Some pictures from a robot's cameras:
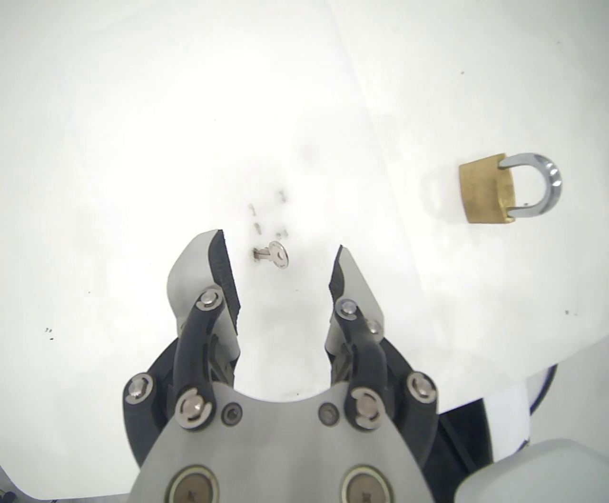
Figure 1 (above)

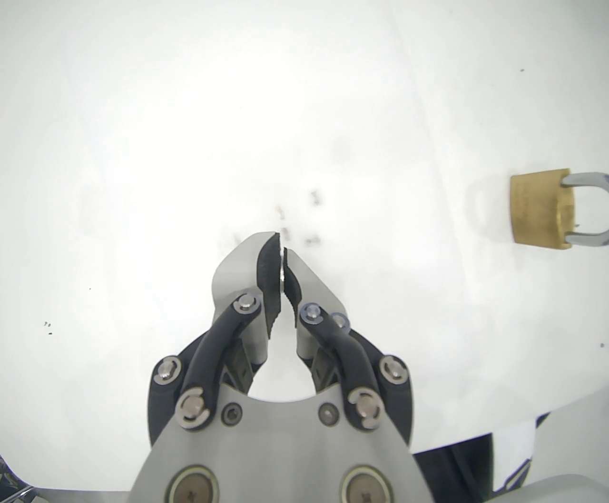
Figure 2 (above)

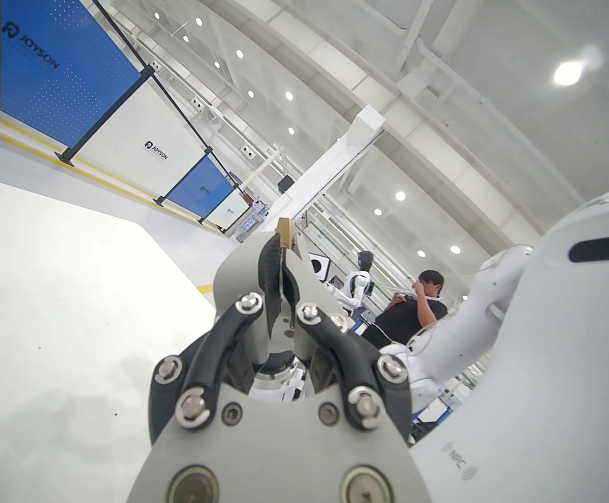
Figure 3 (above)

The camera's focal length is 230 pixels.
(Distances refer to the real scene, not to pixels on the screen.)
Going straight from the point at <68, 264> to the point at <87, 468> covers 31.0 cm.
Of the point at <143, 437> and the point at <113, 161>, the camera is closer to the point at <143, 437>.
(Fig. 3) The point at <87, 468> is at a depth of 18.3 cm.
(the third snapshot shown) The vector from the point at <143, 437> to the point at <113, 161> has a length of 294.6 cm.
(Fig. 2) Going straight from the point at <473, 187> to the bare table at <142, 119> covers 22.0 cm.
